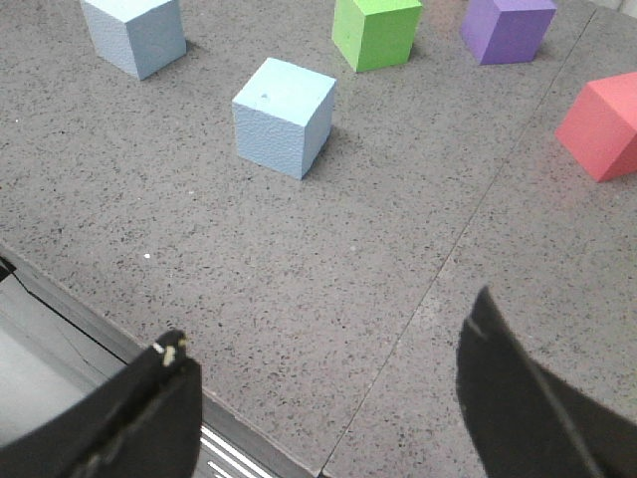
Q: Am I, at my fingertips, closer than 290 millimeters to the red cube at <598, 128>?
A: no
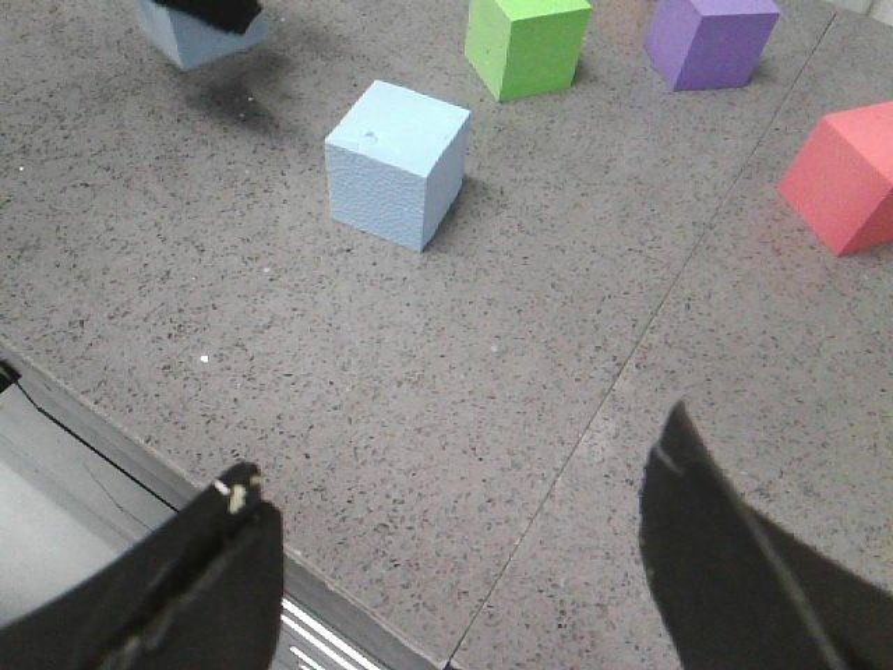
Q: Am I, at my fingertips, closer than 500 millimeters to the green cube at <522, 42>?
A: yes
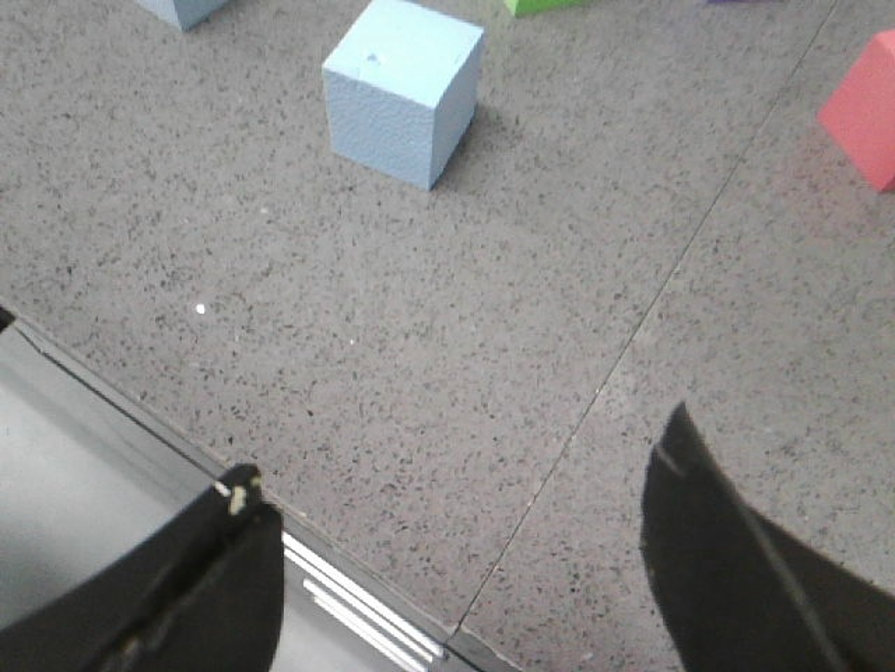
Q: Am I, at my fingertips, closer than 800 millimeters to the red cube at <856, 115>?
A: yes
